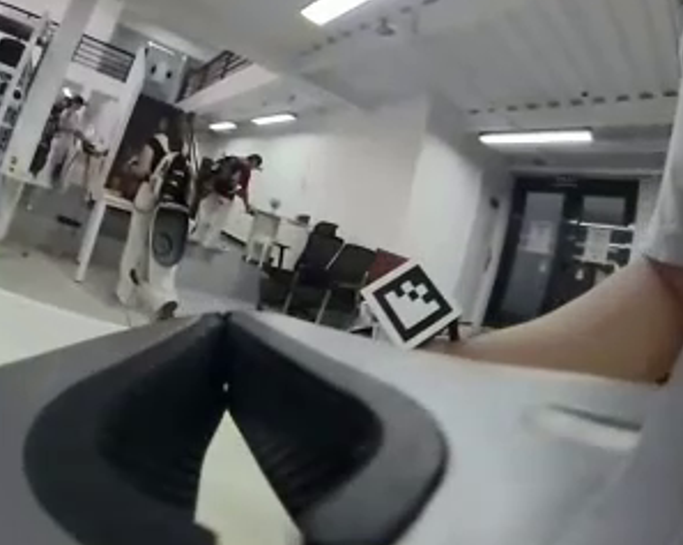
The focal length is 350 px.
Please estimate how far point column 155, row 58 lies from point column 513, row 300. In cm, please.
around 655 centimetres

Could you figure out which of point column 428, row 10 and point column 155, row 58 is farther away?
point column 155, row 58

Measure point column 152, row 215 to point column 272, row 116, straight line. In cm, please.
around 308 centimetres

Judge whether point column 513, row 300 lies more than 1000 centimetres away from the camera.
no

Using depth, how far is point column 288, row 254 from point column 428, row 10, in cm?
around 305 centimetres

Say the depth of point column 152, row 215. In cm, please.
around 215 centimetres

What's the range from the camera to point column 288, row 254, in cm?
around 433 centimetres

